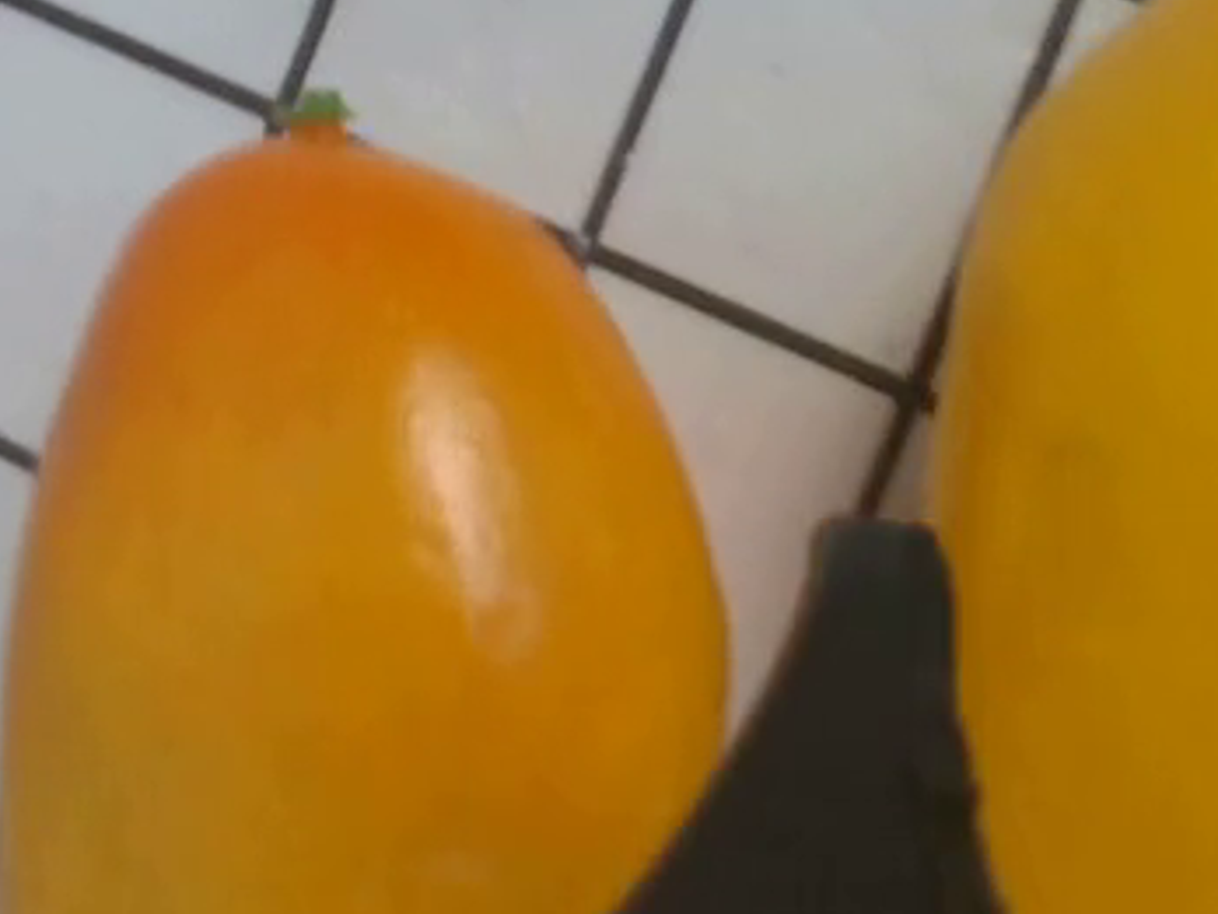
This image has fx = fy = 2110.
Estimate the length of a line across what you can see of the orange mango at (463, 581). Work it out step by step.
True span ~ 6.4 cm
Edges: (19, 581), (715, 581)
Apparent span = 715 - 19 = 696 px
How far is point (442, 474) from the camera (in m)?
0.177
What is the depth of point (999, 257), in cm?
17.1
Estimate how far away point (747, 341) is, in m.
0.230
